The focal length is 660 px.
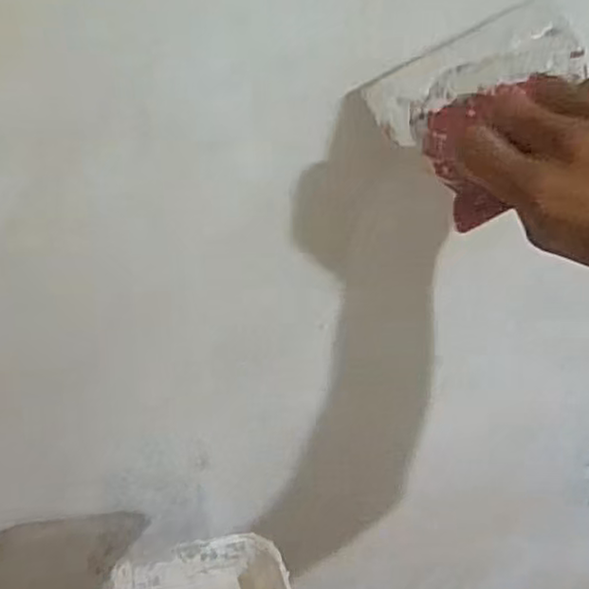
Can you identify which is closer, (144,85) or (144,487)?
(144,85)

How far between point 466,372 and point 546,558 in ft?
1.20

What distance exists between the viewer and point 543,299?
0.54 meters

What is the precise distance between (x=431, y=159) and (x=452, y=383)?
0.24 m

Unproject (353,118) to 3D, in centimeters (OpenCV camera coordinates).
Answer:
(3.8, -10.5, 42.4)

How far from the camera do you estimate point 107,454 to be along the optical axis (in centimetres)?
57.7

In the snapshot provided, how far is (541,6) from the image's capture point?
406 mm

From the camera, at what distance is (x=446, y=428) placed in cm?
59.4

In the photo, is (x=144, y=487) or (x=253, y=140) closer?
(x=253, y=140)

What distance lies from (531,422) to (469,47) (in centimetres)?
36.6

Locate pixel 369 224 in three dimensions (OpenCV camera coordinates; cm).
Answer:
(5.3, -4.6, 46.6)

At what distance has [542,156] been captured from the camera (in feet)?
1.07

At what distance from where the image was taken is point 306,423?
0.56 metres

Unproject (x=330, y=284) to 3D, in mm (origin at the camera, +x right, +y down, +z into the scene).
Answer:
(28, -5, 494)

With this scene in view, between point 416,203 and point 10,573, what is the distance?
52.2 cm

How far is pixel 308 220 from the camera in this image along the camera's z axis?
0.47 m

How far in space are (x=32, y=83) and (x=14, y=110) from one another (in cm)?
2.0

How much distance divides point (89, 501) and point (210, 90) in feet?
1.27

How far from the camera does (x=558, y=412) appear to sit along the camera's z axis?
61.9cm

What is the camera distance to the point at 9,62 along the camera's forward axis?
1.300 feet
